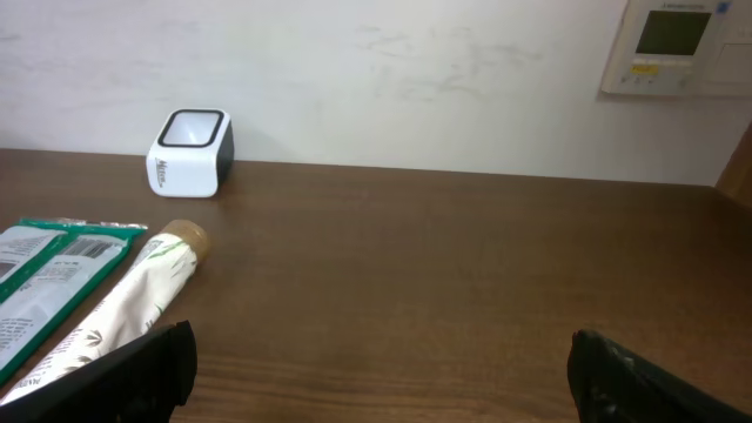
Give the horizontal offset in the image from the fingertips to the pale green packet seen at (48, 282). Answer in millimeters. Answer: 286 mm left
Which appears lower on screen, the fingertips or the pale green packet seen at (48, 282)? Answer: the fingertips
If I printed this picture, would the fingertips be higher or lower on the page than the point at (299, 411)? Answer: higher
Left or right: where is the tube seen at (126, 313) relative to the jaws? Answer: left
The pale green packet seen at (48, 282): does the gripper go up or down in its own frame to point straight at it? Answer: down
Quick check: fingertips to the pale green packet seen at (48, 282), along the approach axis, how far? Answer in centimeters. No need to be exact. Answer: 20 cm
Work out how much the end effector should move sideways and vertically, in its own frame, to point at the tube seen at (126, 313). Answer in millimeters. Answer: 183 mm left / 114 mm down
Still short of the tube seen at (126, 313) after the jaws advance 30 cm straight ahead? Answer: no
